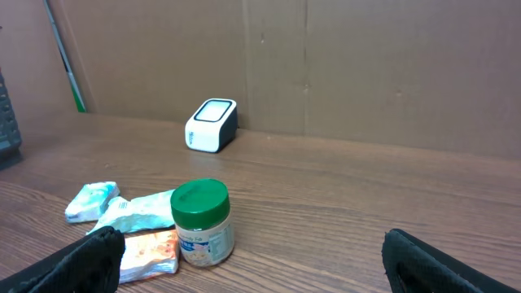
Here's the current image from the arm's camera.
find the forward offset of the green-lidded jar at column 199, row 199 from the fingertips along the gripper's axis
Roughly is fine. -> ~17 cm
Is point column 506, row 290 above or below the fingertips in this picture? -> below
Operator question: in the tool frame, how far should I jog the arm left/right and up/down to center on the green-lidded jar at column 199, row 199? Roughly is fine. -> 7 cm left, 11 cm down
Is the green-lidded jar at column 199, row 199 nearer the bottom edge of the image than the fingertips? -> no
